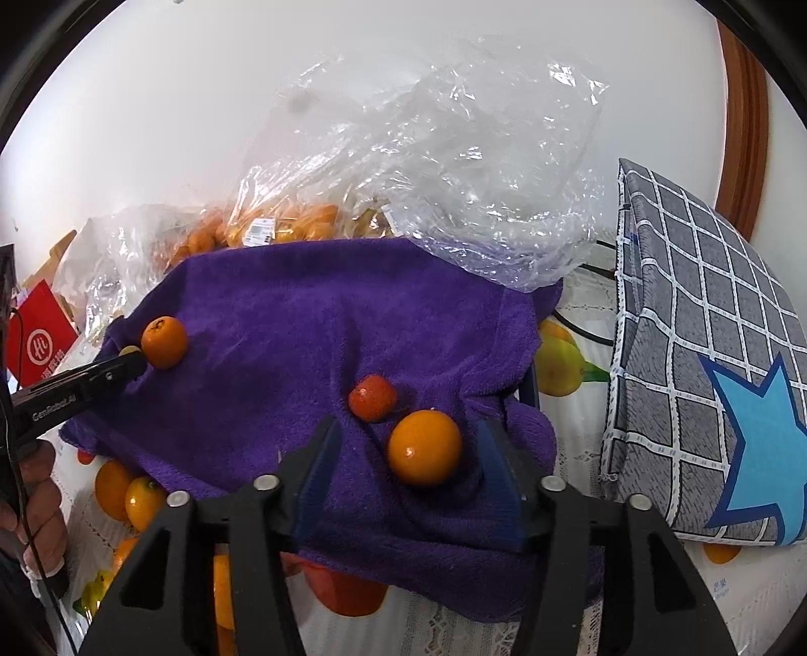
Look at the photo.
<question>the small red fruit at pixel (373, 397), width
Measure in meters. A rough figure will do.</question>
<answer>Roughly 0.02 m.</answer>
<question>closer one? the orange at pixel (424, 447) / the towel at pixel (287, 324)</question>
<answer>The orange.</answer>
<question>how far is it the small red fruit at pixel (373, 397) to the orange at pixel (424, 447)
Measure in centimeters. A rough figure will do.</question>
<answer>Roughly 4 cm.</answer>
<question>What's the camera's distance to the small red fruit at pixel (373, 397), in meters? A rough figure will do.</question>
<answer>Roughly 0.14 m.</answer>
